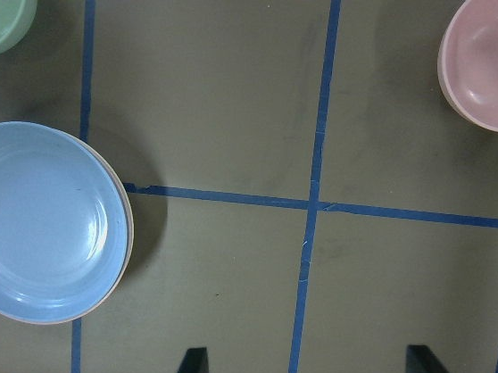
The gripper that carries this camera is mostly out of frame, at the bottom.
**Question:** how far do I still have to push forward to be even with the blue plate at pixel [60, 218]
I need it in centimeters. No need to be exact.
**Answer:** Close to 28 centimeters.

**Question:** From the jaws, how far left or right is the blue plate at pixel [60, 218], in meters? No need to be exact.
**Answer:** Looks like 0.24 meters left.

